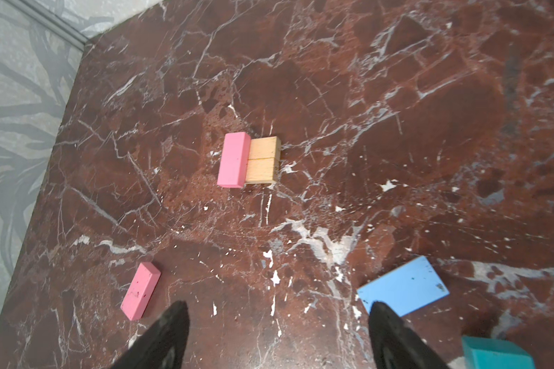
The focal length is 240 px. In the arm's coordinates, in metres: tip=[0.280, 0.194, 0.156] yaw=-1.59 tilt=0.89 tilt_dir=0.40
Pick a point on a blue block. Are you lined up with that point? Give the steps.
Blue block: at (409, 287)
Where the gripper would land, going straight down: (344, 284)
Error right in the picture ≈ 0.053 m
Error up in the picture ≈ 0.000 m
Picture right, in the arm's axes = (cos(yaw), sin(yaw)) = (cos(-1.59), sin(-1.59)) = (-0.019, -1.000)
Picture up, in the arm's axes = (-sin(yaw), cos(yaw)) = (1.000, -0.019)
Move = error right · picture right + error up · picture up = 0.053 · (-0.019, -1.000) + 0.000 · (1.000, -0.019) = (-0.001, -0.053) m
New position = tip + move = (0.280, 0.194) + (-0.001, -0.053) = (0.279, 0.141) m
Length of the move = √((-0.001)² + (-0.053)²) = 0.053 m
Lined up (within 0.02 m)? 0.053 ≥ 0.02, so no
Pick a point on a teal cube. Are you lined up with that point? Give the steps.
Teal cube: at (498, 362)
Where the gripper would land, going straight down: (344, 284)
Error right in the picture ≈ 0.095 m
Error up in the picture ≈ -0.037 m
Picture right, in the arm's axes = (cos(yaw), sin(yaw)) = (cos(-1.59), sin(-1.59)) = (-0.019, -1.000)
Picture up, in the arm's axes = (-sin(yaw), cos(yaw)) = (1.000, -0.019)
Move = error right · picture right + error up · picture up = 0.095 · (-0.019, -1.000) + (-0.037) · (1.000, -0.019) = (-0.039, -0.094) m
New position = tip + move = (0.280, 0.194) + (-0.039, -0.094) = (0.241, 0.100) m
Length of the move = √((-0.039)² + (-0.094)²) = 0.102 m
Lined up (within 0.02 m)? 0.102 ≥ 0.02, so no
